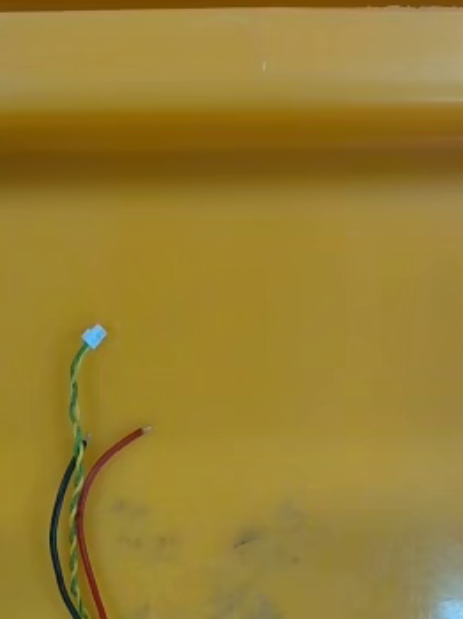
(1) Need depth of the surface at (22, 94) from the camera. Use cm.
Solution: Approximately 11.1 centimetres.
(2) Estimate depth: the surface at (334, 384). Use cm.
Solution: 19.5 centimetres.
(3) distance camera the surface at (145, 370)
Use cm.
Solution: Approximately 18.8 centimetres.
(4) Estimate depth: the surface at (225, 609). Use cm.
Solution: It's 20.5 centimetres away.
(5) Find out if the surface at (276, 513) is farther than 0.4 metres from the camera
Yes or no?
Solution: No.
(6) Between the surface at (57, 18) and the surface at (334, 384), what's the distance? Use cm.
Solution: They're about 12.1 centimetres apart.
